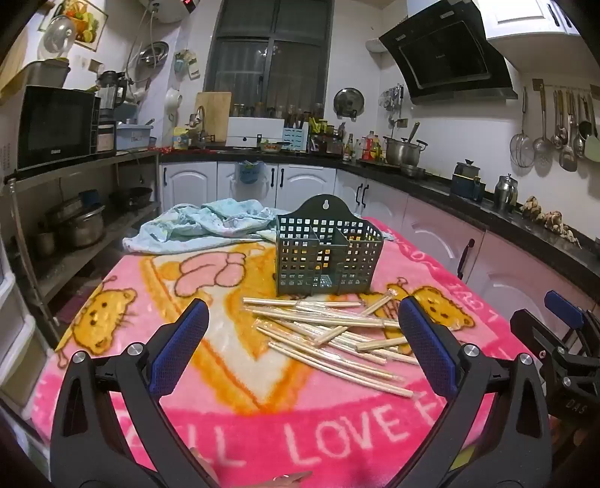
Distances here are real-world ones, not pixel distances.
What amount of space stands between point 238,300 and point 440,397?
13.13 inches

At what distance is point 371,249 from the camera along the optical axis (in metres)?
0.374

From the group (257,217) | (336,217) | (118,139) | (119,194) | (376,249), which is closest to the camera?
(376,249)

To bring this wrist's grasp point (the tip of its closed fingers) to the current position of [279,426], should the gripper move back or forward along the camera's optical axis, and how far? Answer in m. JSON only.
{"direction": "forward", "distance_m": 0.041}

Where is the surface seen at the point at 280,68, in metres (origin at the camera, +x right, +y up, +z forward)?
(-0.182, 1.629, 1.771)

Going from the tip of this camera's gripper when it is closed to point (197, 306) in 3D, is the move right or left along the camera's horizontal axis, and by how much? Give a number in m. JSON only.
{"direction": "left", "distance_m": 0.048}

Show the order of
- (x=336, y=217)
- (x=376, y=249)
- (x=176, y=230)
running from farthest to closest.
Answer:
(x=176, y=230)
(x=336, y=217)
(x=376, y=249)

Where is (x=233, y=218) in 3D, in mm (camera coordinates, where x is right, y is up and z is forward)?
(-175, 55, 593)

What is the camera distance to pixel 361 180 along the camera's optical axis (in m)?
1.231

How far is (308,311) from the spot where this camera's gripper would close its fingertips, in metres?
0.218

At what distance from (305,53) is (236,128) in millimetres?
1039

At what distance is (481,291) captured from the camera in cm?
47.1

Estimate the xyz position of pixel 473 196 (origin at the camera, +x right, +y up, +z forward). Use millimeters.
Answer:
(618, 152, 640)

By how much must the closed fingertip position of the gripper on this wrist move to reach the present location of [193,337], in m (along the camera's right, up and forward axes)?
(-0.048, -0.010, -0.041)

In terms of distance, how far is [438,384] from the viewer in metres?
0.060

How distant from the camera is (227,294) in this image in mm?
368

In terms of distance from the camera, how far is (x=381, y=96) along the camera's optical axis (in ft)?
5.937

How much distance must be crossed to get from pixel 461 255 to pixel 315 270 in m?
0.488

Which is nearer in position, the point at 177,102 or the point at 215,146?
the point at 177,102

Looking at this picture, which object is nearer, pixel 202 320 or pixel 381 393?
pixel 202 320

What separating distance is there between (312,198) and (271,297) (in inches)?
7.27

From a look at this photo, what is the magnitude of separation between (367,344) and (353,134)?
2.108 metres

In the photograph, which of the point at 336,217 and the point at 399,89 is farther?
the point at 399,89

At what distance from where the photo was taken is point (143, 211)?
45.98 inches

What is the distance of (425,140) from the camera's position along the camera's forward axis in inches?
53.61

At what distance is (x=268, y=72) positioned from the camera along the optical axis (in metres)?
1.768

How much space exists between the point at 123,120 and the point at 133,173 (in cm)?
43.4
